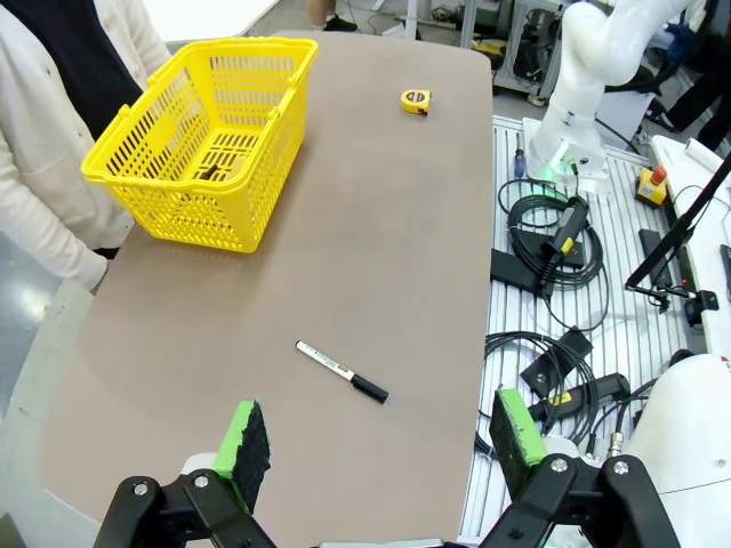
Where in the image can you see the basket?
(217, 217)

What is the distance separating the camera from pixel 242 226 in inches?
20.79

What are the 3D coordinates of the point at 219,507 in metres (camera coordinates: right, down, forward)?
(-0.034, 0.054, 0.083)

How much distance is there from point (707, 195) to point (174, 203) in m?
0.747

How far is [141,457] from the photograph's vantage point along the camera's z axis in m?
0.451

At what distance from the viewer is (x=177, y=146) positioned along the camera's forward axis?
2.132ft

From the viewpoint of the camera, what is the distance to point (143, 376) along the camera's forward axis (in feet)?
1.667

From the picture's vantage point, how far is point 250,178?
1.496ft

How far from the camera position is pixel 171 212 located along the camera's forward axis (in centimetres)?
51.0

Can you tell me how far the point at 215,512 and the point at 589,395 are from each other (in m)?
0.688

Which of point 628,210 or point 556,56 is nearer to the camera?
point 628,210

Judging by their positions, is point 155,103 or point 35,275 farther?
point 35,275

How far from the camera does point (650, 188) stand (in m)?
0.842

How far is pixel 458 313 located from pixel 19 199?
2.248 ft

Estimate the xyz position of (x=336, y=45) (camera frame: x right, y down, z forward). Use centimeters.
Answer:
(-7.0, -59.6, 94.6)

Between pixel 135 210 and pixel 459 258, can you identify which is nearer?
pixel 135 210

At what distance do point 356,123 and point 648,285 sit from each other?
708mm

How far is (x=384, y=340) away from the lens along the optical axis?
21.41 inches
